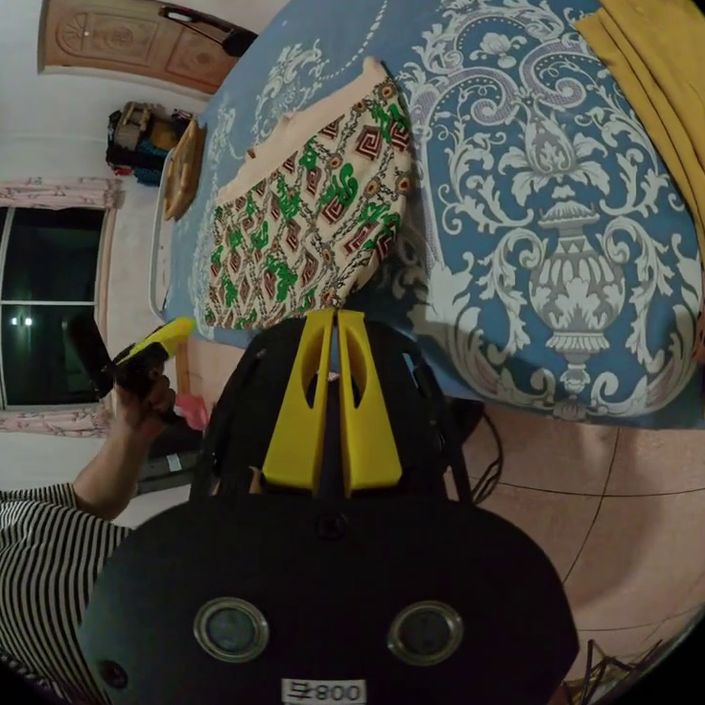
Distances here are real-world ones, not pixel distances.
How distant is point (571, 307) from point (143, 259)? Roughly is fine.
4733 mm
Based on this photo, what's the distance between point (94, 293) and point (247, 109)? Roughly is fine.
4203 mm
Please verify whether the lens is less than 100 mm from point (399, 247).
No
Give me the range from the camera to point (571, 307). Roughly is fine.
202 mm
